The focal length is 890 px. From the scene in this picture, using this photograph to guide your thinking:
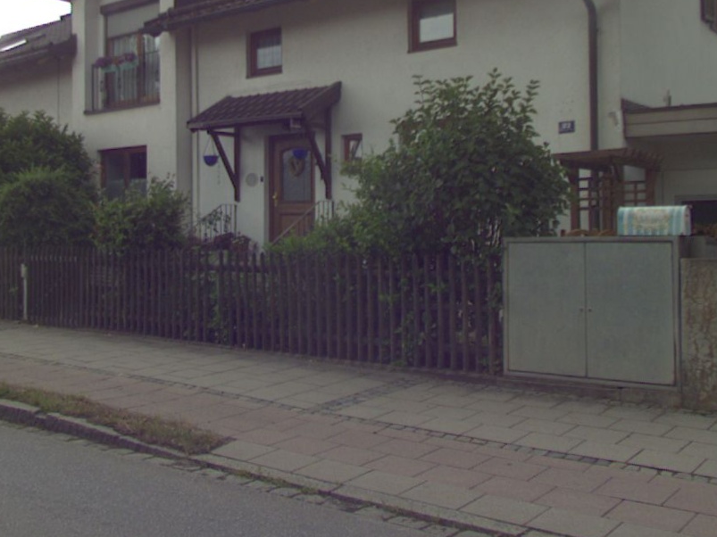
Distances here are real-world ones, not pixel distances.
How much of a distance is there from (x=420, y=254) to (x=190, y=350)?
273 centimetres

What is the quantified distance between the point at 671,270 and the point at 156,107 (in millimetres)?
10905

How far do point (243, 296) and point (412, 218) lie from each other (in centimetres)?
222

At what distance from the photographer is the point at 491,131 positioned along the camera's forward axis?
27.0ft

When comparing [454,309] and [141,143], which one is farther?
[141,143]

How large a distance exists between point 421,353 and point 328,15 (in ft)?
24.6

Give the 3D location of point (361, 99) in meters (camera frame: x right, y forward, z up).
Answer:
(0.02, 13.72, 2.53)

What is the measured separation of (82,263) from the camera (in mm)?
10859

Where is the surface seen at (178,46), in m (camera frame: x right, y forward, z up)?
(-3.23, 15.47, 3.85)

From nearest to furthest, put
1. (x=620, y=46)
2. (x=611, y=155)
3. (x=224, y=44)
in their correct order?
(x=611, y=155)
(x=620, y=46)
(x=224, y=44)

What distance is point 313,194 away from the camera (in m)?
14.5

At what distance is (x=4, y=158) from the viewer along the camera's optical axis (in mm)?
14624

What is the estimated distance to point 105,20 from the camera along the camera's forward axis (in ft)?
56.4

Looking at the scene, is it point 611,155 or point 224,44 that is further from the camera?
point 224,44

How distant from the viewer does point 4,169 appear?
579 inches

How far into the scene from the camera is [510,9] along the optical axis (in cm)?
1233

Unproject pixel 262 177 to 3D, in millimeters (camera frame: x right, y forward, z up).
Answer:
(-1641, 14852, 1493)

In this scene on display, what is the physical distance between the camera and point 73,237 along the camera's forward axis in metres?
12.5

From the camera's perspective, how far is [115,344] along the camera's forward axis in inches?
390

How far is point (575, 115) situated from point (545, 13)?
1.39m

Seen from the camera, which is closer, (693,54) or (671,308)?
(671,308)

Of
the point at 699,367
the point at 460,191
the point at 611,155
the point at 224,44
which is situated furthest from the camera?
the point at 224,44

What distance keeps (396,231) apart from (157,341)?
10.8 ft
